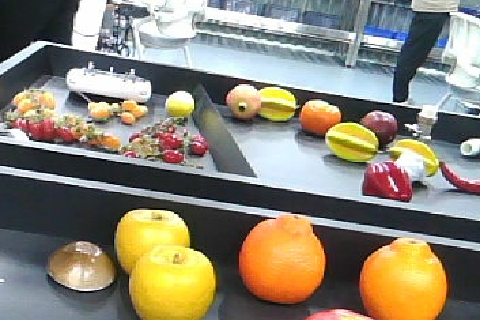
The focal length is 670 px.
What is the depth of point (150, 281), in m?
0.63
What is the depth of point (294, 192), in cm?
89.5
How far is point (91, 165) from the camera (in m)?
0.88
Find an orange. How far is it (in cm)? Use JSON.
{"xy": [401, 283], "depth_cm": 70.1}
